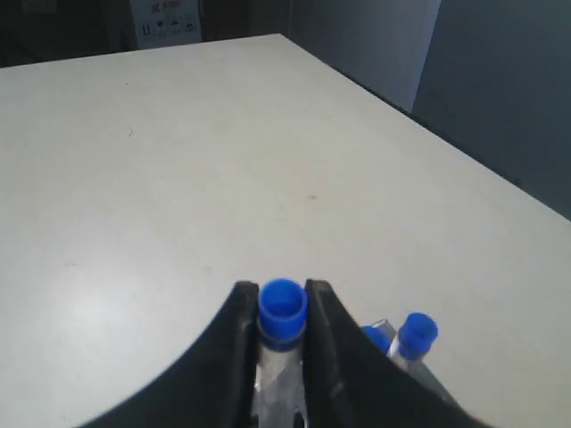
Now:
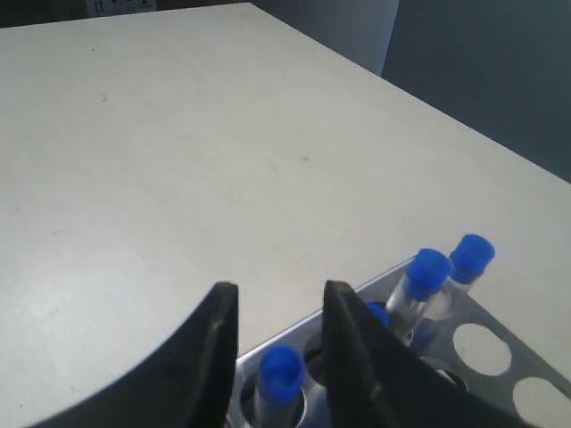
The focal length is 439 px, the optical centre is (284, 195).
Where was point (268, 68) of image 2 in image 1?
[289, 101]
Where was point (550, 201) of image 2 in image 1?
[562, 251]
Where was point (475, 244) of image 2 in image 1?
[420, 323]
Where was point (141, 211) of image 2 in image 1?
[149, 246]
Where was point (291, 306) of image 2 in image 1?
hidden
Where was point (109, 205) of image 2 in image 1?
[120, 239]
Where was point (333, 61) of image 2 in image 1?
[354, 94]
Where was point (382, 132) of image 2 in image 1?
[393, 171]
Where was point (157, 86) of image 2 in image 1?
[181, 120]
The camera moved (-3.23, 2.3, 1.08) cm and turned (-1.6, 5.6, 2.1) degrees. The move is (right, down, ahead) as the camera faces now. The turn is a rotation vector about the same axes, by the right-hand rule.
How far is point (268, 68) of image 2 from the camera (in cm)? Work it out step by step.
Same point in image 1: (289, 101)
Lens distortion: small
With the camera's turn undone = (289, 101) rotated by (1.6, -5.6, -2.1) degrees = (242, 88)
Shift in x = 242 − 268 = -26 px
Pixels from centre = 242 − 284 = -42 px
Depth = (focal length × move right − pixels from centre × move ahead) ÷ shift = (439 × (-3.23) − (-42) × 1.08) ÷ (-26) = (-1417.97 − (-45.36)) ÷ (-26) = -1372.61 ÷ (-26) = 52.8 cm
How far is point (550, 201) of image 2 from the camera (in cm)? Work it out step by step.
Same point in image 1: (562, 251)
Lens distortion: small
With the camera's turn undone = (562, 251) rotated by (1.6, -5.6, -2.1) degrees = (506, 227)
Shift in x = 506 − 550 = -44 px
Pixels from centre = 506 − 284 = 222 px
Depth = (focal length × move right − pixels from centre × move ahead) ÷ shift = (439 × (-3.23) − 222 × 1.08) ÷ (-44) = (-1417.97 − 239.76) ÷ (-44) = -1657.73 ÷ (-44) = 37.7 cm
